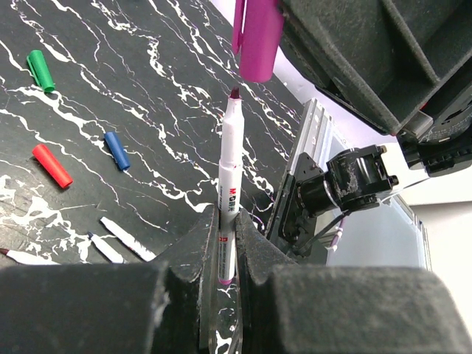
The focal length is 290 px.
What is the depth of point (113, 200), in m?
0.29
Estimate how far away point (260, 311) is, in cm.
4.9
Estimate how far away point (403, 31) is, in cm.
9.4
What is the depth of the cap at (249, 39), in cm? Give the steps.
Actual span ≈ 1.4 cm
Edge pixels: (233, 38), (279, 42)
Span in pixels = √((279 − 233)² + (42 − 38)²) = 46 px
Distance = focal length × actual span ÷ span in pixels = 290 × 1.4 ÷ 46 = 8.8 cm
